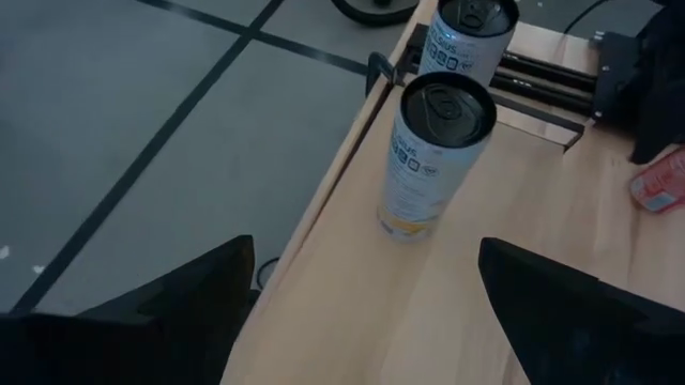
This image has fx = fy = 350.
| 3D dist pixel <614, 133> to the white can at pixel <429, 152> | 535 mm. |
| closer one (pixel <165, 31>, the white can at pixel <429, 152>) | The white can at pixel <429, 152>. |
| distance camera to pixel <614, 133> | 550 mm. |
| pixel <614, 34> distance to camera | 614 mm. |
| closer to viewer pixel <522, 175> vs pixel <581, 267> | Pixel <522, 175>. |
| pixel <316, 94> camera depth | 1642 mm. |
